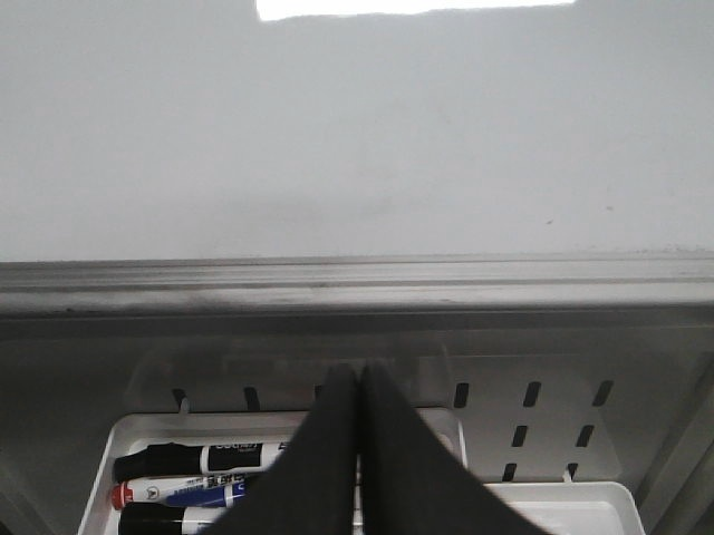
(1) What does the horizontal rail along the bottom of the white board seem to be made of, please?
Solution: It seems to be made of metal.
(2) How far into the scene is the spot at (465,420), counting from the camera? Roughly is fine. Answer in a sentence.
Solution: The spot at (465,420) sits about 0.33m away.
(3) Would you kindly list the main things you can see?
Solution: Markers, white trays, a slotted panel, a whiteboard, and dark gripper fingers
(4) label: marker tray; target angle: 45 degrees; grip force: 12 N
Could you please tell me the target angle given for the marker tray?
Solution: 45 degrees
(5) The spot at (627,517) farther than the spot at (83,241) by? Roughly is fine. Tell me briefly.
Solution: Roughly 0.16m.
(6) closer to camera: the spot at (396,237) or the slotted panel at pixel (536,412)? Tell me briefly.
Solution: The spot at (396,237), it seems.
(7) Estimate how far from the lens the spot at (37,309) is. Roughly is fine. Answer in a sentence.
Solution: I'd estimate 0.19m.
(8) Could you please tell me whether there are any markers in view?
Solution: Yes, there are several markers in view.
